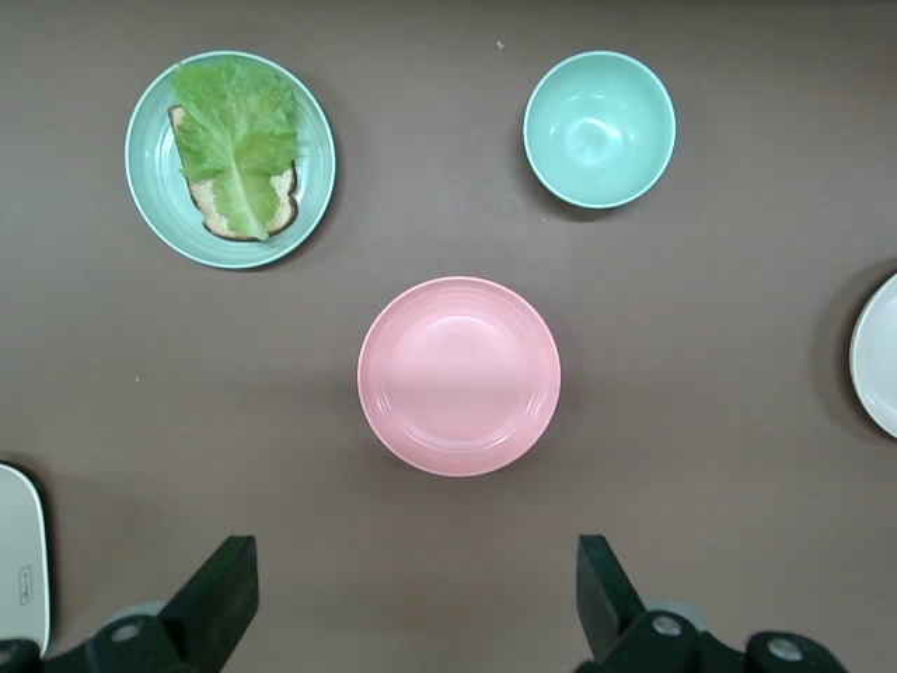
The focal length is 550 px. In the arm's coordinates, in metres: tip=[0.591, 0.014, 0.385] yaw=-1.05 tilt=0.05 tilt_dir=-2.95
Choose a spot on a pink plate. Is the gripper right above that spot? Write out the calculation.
Pink plate: pixel (459, 365)
Spot straight below the gripper: (449, 352)
Error right in the image: about 0.010 m
Error up in the image: about -0.014 m
Image right, in the arm's axes = (cos(yaw), sin(yaw)) = (cos(-1.05), sin(-1.05)) = (0.498, -0.867)
Image up, in the arm's axes = (-sin(yaw), cos(yaw)) = (0.867, 0.498)
Move = error right * image right + error up * image up = 0.010 * (0.498, -0.867) + (-0.014) * (0.867, 0.498) = (-0.007, -0.016) m
Target = tip + move = (0.591, 0.014) + (-0.007, -0.016) = (0.584, -0.002) m
Length of the move = sqrt((-0.007)^2 + (-0.016)^2) = 0.017 m
Lined up (within 0.02 m)? 0.017 < 0.02, so yes
